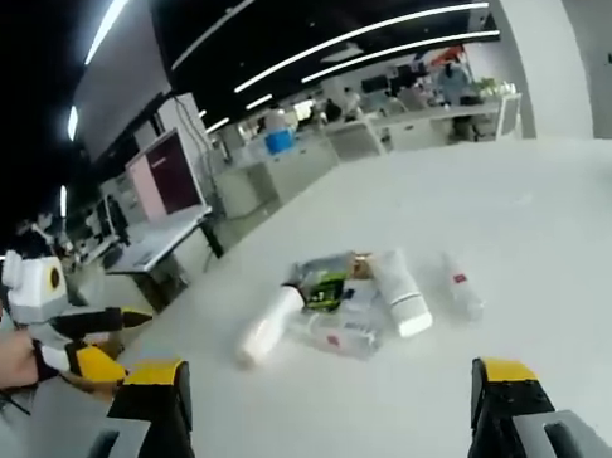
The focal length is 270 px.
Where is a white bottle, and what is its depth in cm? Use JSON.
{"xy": [265, 325], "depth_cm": 32.9}
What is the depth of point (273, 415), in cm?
24.1
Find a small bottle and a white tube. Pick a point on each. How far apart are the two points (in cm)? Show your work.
Small bottle: pixel (459, 286), depth ~ 28.1 cm
White tube: pixel (399, 290), depth ~ 31.4 cm
Offset across the image ~ 6.5 cm
Depth offset = 31.4 - 28.1 = 3.3 cm
Total distance = sqrt(offset across the image**2 + depth offset**2) = sqrt(6.5**2 + 3.3**2) = 7.3 cm
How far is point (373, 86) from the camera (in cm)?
489.3
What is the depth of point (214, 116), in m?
4.708
